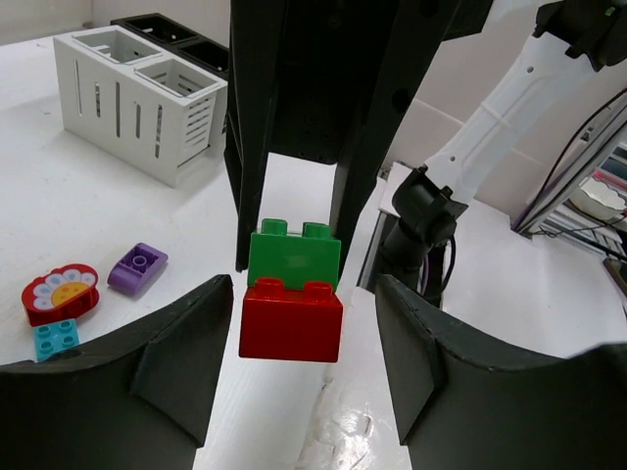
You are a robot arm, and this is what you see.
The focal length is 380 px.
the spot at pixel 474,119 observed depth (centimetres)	44.9
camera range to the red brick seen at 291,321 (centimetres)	12.2
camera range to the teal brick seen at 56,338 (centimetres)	32.6
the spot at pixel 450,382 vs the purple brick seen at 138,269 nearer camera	spot at pixel 450,382
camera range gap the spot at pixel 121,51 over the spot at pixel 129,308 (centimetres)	15.5
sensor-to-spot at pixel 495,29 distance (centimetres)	64.5
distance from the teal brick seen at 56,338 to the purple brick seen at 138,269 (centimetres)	10.2
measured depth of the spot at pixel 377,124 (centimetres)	15.1
